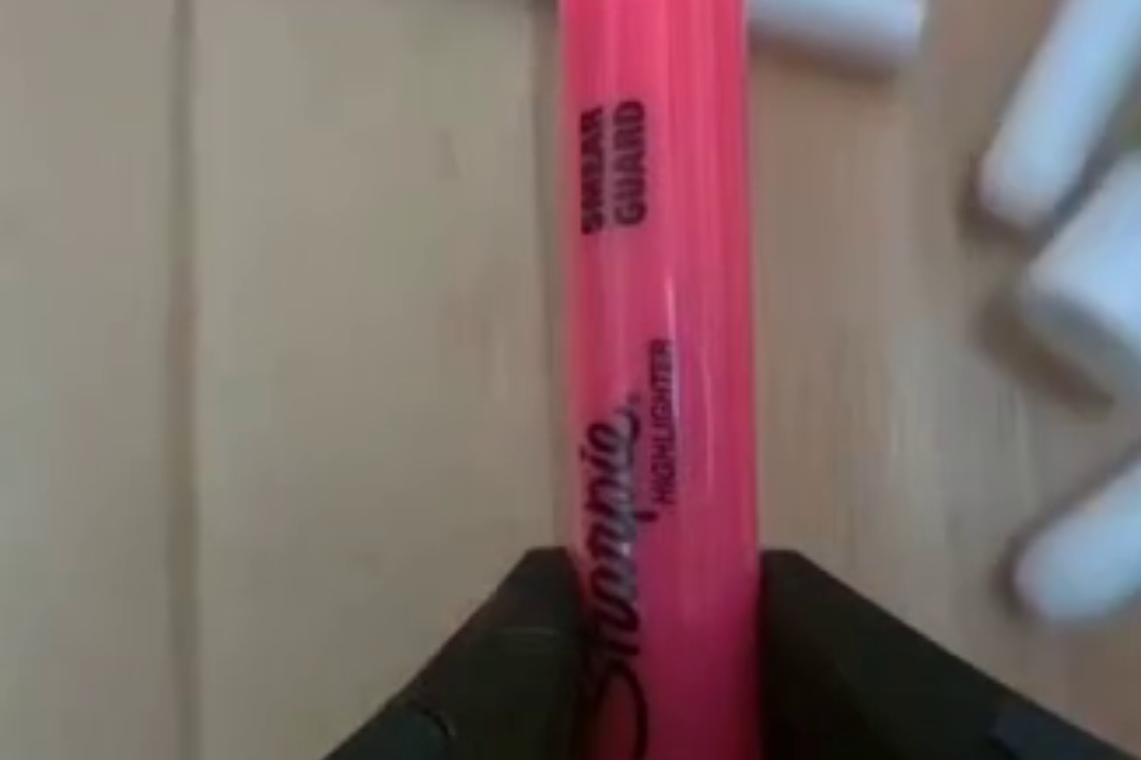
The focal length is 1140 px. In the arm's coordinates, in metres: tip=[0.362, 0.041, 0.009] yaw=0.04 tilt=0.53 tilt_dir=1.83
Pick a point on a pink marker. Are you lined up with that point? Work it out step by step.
Pink marker: pixel (656, 358)
Where the gripper would land: (666, 585)
Offset right in the picture ≈ 0.000 m
Offset up in the picture ≈ 0.019 m
Picture right, in the arm's axes = (cos(yaw), sin(yaw)) = (cos(0.04), sin(0.04)) = (0.999, 0.040)
Picture up, in the arm's axes = (-sin(yaw), cos(yaw)) = (-0.040, 0.999)
Move = offset right · picture right + offset up · picture up = 0.000 · (0.999, 0.040) + 0.019 · (-0.040, 0.999) = (-0.001, 0.019) m
Goal = tip + move = (0.362, 0.041) + (-0.001, 0.019) = (0.361, 0.060) m
Length of the move = √((-0.001)² + 0.019²) = 0.019 m
Lined up (within 0.02 m)? 0.019 < 0.02, so yes
